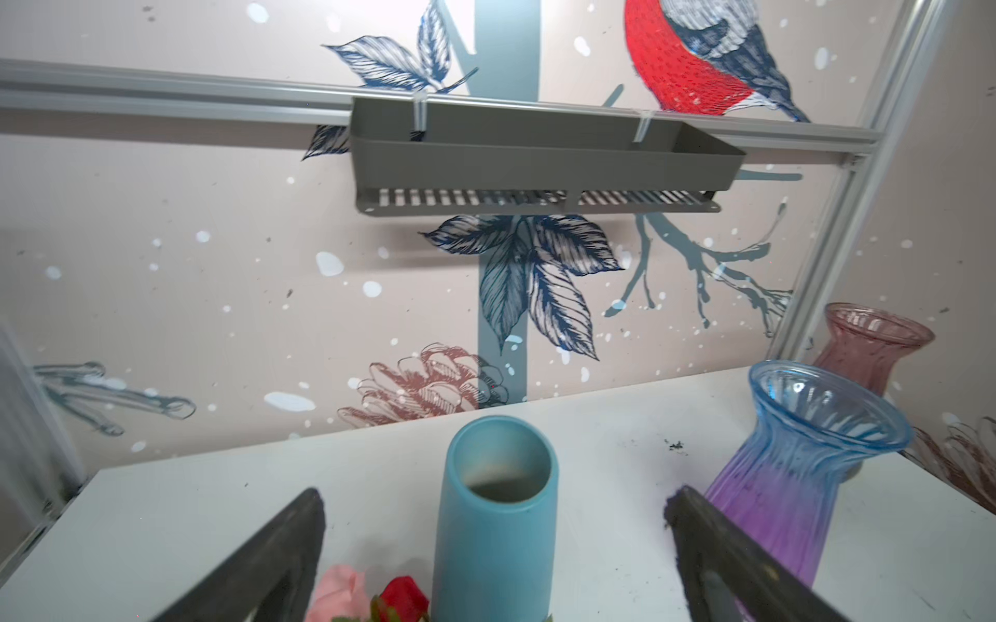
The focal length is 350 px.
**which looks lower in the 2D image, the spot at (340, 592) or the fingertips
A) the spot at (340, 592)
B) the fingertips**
A

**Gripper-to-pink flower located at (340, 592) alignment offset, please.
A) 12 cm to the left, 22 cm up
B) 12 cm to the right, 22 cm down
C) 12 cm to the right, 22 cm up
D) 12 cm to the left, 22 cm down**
D

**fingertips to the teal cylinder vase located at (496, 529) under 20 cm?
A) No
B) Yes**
B

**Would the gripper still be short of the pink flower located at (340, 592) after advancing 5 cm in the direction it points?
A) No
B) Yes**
B

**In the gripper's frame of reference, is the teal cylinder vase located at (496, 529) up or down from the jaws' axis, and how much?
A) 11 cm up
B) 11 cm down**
B

